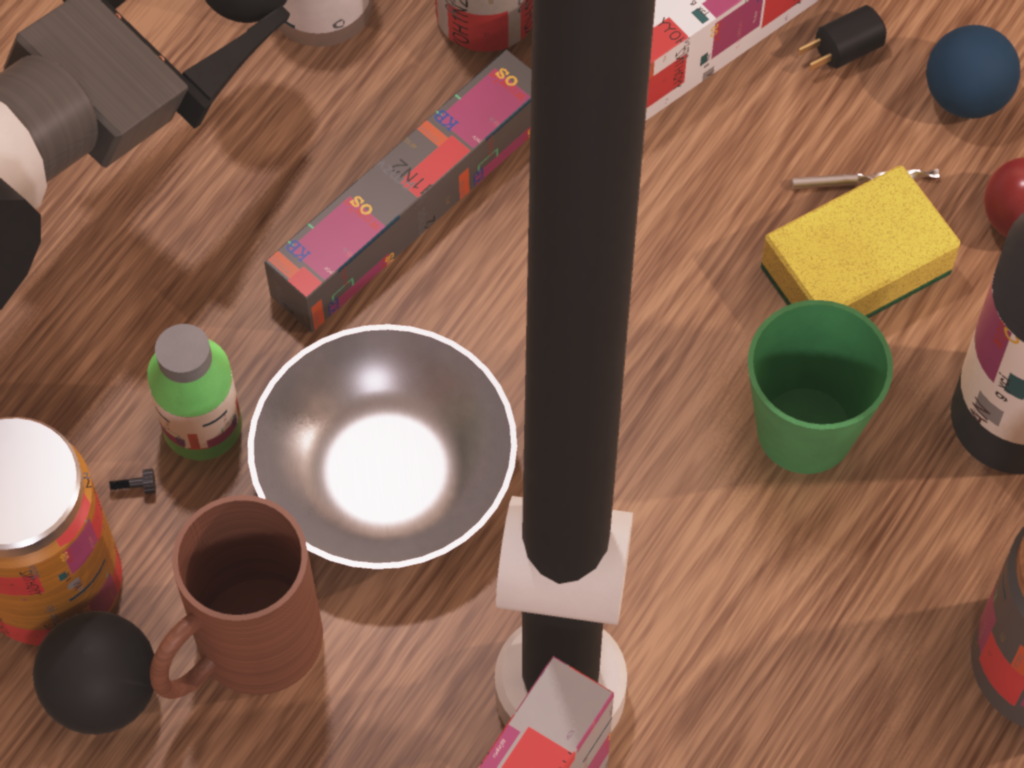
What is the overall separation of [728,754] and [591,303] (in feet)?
1.55

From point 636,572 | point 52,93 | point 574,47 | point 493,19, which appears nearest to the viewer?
point 574,47

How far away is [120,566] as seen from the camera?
4.780 feet

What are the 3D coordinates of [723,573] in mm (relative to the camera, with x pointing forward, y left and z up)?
(1468, -120, -107)

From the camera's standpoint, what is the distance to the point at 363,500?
1.48 meters

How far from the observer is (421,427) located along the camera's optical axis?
4.936 ft

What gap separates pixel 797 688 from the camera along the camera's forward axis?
143.7cm

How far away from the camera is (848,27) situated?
1.60 metres

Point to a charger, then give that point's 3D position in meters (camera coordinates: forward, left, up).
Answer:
(848, 38), at (1.597, -0.207, 0.212)

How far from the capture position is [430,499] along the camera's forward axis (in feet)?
4.87

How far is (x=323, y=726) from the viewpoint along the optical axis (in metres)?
1.43

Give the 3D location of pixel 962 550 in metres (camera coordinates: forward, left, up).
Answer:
(1.473, -0.256, -0.094)

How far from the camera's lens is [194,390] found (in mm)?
1433

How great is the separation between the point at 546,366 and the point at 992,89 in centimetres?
58.6

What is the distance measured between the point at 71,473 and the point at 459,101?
14.19 inches

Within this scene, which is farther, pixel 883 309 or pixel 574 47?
pixel 883 309

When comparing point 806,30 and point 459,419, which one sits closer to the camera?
point 459,419

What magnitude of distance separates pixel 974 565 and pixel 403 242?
0.39m

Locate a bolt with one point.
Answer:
(137,482)
